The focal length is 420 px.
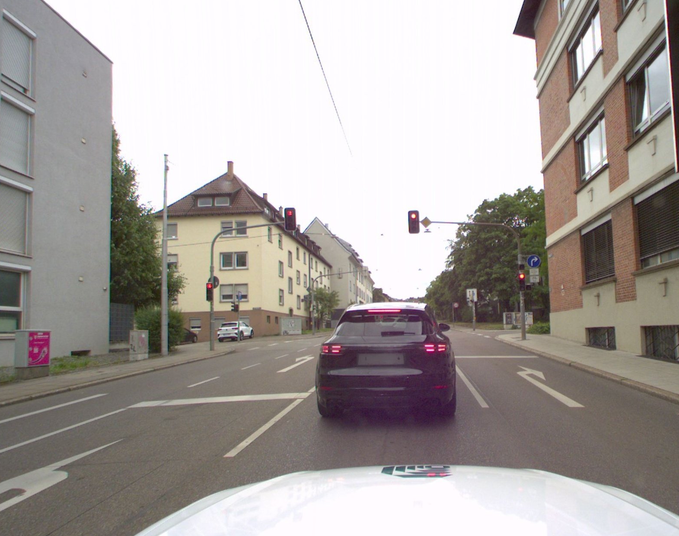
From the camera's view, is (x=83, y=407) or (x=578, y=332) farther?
(x=578, y=332)

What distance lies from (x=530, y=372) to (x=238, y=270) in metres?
33.5

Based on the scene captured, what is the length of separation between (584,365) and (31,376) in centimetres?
1446

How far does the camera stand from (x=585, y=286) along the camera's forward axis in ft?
46.1

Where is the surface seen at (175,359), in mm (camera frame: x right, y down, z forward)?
(-5952, 3494, 16757)

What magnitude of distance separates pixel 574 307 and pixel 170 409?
14541mm

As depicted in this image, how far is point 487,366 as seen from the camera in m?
10.6

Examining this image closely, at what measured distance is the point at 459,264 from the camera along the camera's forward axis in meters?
45.4

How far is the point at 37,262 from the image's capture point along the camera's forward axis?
16675mm

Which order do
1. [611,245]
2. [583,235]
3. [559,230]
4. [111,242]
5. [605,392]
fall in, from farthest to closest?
1. [111,242]
2. [559,230]
3. [583,235]
4. [611,245]
5. [605,392]

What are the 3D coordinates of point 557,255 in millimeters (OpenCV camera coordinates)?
(9708, -566, 17397)

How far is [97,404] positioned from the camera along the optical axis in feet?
28.7

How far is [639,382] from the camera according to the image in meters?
6.99

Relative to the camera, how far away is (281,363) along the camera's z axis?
1357 centimetres

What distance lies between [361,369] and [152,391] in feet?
21.5

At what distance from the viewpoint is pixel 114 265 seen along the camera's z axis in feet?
68.8

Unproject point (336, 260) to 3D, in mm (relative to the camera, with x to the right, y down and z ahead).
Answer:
(-2, -1048, 70543)

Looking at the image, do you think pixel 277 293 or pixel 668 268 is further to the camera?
pixel 277 293

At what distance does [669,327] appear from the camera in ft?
30.8

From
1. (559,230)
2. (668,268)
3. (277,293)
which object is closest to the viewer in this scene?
(668,268)

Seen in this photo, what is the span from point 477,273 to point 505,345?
86.0 ft

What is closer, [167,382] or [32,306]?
[167,382]

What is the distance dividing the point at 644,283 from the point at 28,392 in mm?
15499
